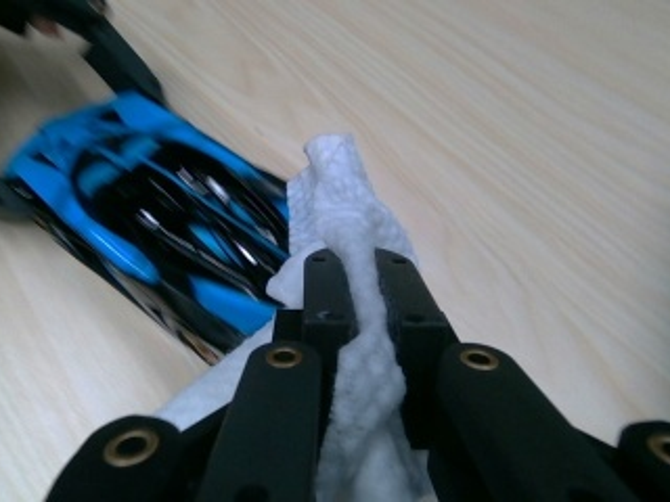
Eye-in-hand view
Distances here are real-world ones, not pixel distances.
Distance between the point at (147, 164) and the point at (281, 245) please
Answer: 6.2 cm
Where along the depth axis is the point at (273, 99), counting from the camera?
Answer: 22.7 cm
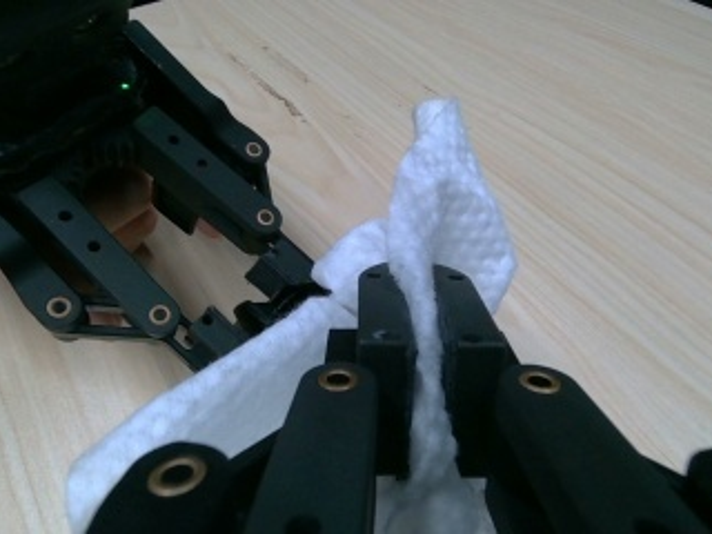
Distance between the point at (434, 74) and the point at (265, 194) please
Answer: 20.6 cm
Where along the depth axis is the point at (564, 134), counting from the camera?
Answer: 27.3 cm
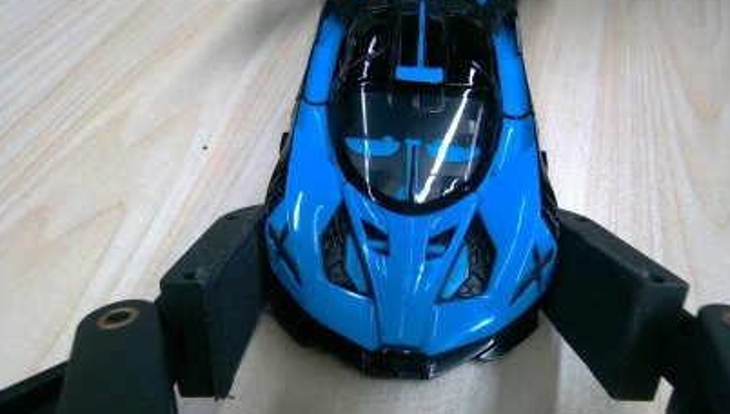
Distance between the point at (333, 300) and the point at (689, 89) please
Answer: 15.0 cm
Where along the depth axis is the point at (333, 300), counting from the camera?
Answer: 7.7 cm
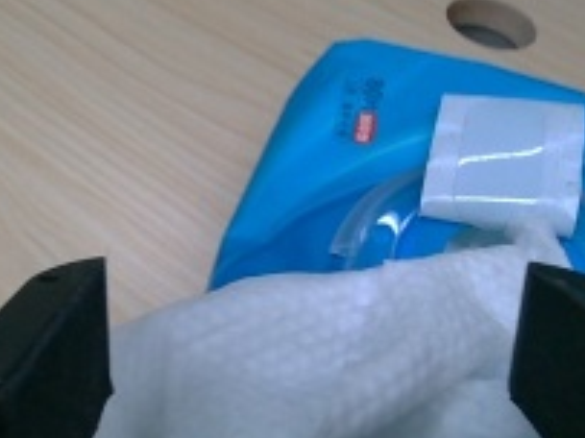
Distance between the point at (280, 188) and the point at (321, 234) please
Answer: 2.0 cm
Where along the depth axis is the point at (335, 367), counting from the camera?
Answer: 12.2 cm
